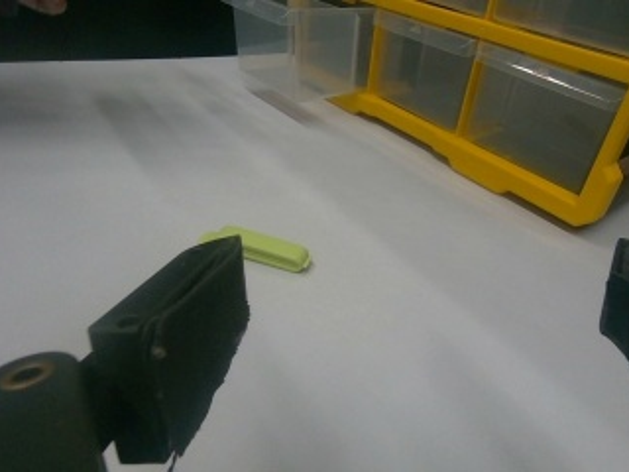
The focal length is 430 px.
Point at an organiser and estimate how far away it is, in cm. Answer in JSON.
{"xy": [425, 59], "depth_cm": 37.7}
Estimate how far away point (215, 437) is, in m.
0.160
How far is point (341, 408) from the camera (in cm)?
17.7
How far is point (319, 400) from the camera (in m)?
0.178
